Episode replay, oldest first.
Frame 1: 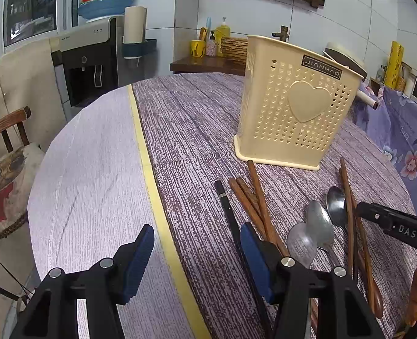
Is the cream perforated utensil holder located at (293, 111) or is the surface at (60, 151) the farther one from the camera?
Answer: the surface at (60, 151)
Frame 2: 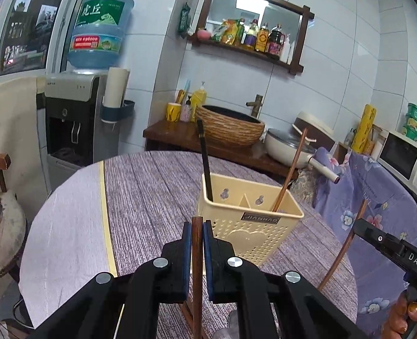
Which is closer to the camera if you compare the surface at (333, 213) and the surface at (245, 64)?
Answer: the surface at (333, 213)
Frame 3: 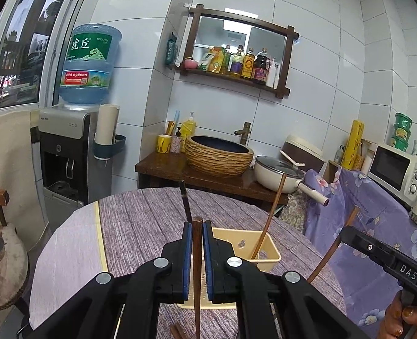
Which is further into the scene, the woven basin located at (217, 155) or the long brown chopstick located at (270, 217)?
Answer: the woven basin
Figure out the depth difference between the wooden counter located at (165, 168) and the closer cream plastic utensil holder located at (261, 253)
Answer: 61.0 cm
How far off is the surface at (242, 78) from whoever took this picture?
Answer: 106.5 cm
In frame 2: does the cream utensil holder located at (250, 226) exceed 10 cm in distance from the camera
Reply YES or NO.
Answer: YES
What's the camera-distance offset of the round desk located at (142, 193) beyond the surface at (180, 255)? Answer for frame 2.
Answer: 32.9 cm
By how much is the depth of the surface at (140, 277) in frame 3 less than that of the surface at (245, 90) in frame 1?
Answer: 14.3 cm
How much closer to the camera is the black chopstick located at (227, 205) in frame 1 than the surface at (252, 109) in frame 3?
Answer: 101.3 cm
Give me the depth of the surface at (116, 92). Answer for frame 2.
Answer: 63.2 cm
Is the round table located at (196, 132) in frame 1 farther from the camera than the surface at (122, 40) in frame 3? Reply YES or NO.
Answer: NO
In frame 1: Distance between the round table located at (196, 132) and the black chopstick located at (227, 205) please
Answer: 14.0 cm
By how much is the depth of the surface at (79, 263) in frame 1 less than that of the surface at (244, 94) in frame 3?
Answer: 105.3 cm
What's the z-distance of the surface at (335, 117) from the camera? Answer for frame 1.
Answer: 18.6 cm
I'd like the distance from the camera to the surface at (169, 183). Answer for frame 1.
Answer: 19.7 cm
